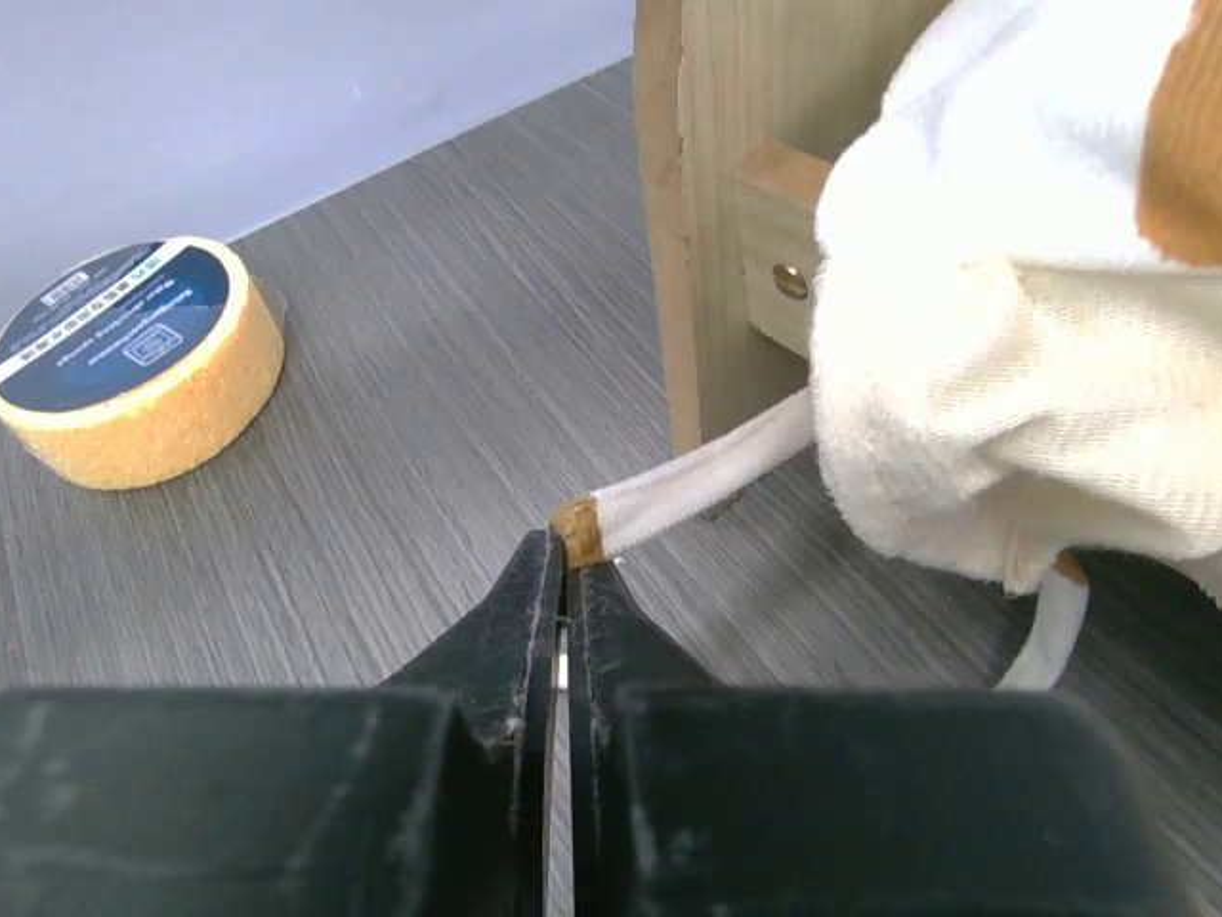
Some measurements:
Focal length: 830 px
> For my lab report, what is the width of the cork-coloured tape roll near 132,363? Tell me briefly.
Somewhere near 10.0 cm.
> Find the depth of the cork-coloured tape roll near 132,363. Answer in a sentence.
That's 29.9 cm.
